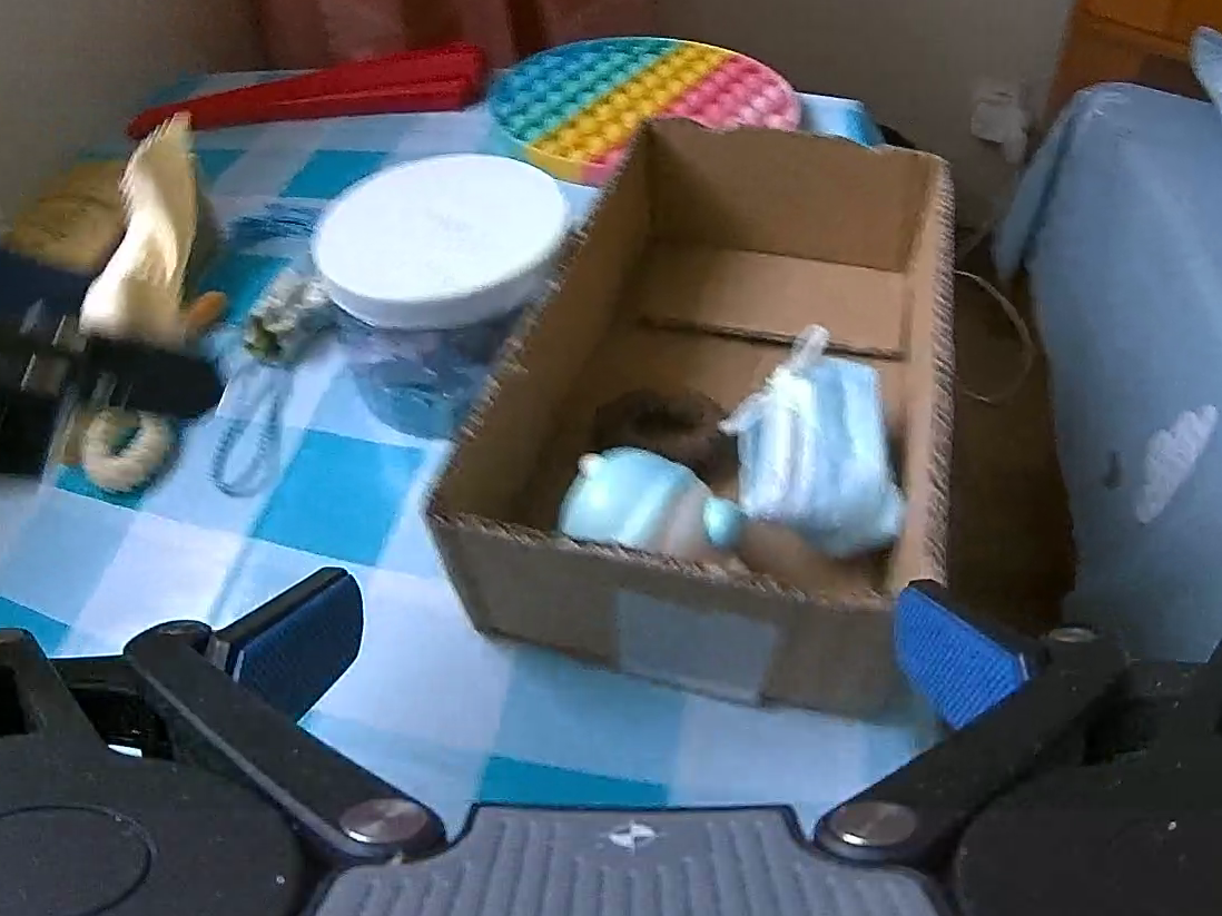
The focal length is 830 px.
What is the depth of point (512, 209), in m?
0.31
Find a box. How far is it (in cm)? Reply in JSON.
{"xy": [685, 613], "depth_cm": 21.0}
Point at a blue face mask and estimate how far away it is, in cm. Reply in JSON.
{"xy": [820, 461], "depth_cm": 25.0}
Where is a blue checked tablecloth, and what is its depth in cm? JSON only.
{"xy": [291, 518], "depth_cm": 29.3}
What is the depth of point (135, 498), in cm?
29.6
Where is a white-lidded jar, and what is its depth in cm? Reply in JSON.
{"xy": [437, 247], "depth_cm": 29.3}
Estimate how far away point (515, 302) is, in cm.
28.6
